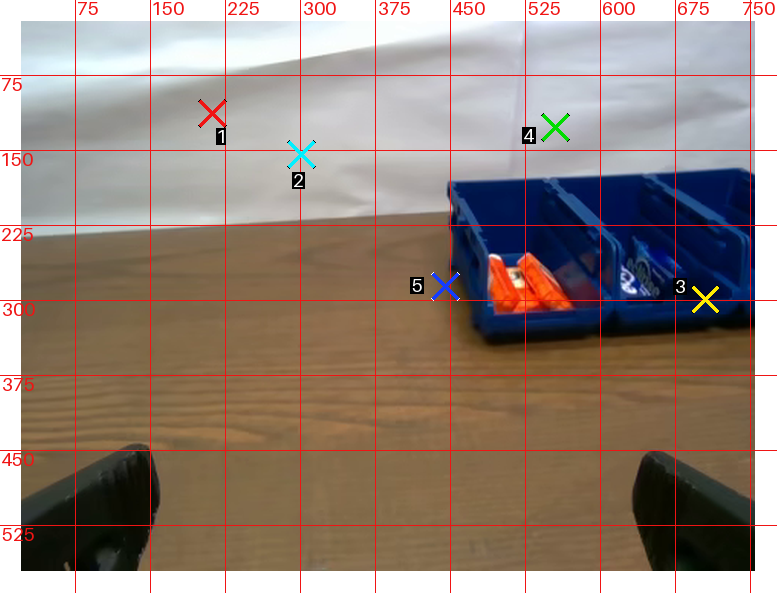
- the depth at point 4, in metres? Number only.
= 0.576
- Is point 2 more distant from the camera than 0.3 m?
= Yes
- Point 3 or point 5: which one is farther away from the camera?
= point 5
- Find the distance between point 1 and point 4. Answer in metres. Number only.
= 0.387
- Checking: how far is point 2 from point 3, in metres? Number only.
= 0.426
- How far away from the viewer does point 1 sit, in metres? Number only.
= 0.536
